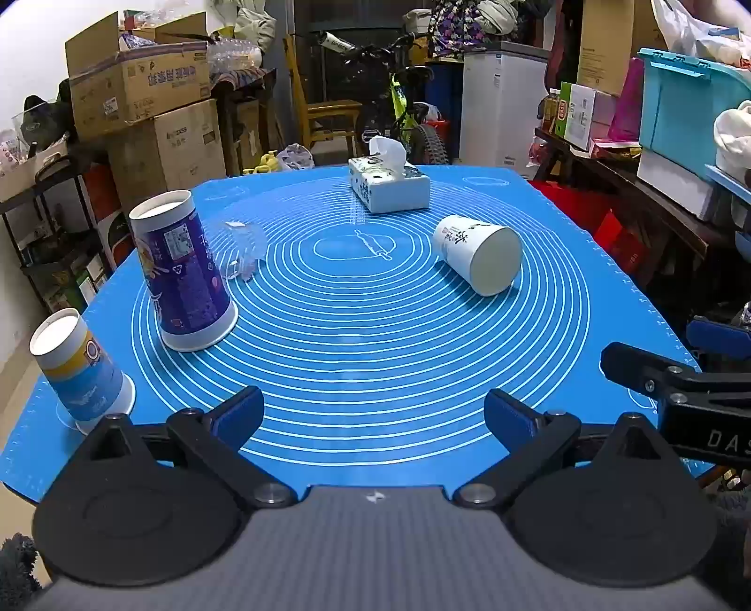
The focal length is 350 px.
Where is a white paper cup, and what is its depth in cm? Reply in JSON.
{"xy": [478, 254], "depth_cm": 28.9}
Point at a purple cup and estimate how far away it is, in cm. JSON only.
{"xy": [183, 278], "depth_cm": 23.8}
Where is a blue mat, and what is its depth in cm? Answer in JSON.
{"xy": [375, 329], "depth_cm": 29.0}
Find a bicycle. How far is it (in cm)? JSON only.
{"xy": [403, 108], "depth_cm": 115.2}
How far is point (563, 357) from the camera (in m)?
0.256
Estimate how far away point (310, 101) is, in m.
2.636
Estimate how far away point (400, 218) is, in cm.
46.0
